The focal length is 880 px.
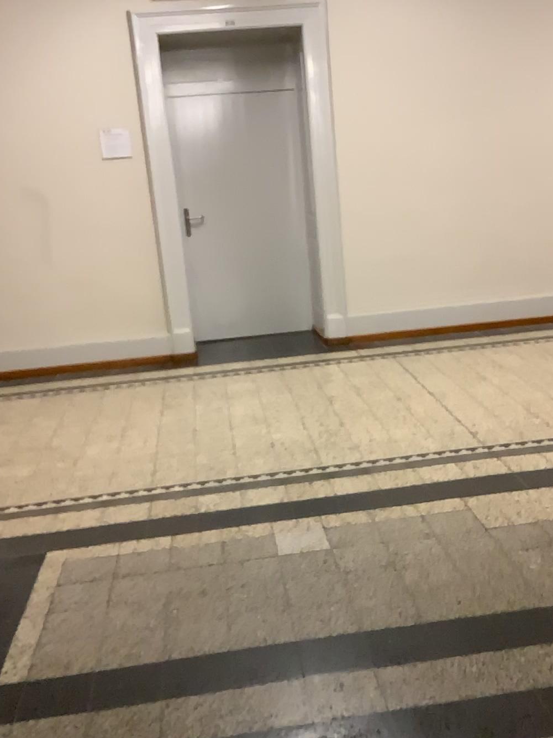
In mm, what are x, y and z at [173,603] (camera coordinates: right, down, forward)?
(-348, 799, 3032)

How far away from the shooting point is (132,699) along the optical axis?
251 centimetres

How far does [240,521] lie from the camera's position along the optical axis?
3.70m

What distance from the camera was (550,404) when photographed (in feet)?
15.8

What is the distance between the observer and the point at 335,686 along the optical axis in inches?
97.4

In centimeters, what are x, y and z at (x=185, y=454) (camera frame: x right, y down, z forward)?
(-46, 44, 456)

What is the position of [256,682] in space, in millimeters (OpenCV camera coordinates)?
(-56, 897, 2538)

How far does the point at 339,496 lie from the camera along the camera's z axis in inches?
152

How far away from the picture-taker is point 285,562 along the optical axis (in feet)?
10.7

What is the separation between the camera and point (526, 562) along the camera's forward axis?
308 cm

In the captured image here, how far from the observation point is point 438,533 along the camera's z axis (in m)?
3.38

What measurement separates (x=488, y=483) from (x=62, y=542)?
1.82 m

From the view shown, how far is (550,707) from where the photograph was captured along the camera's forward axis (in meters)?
2.28
